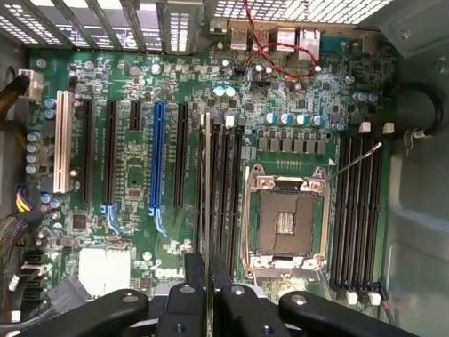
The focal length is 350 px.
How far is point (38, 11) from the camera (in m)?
0.22
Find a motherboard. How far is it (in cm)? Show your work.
Location: (163, 158)
Edge pixels: (26, 168), (388, 168)
Apparent size = 388 - 26 = 362 px
Physical size ≈ 31.6 cm
Distance from the camera = focal length × physical size / apparent size = 350 × 31.6 / 362 = 30.6 cm
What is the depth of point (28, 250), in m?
0.31
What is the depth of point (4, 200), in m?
0.28
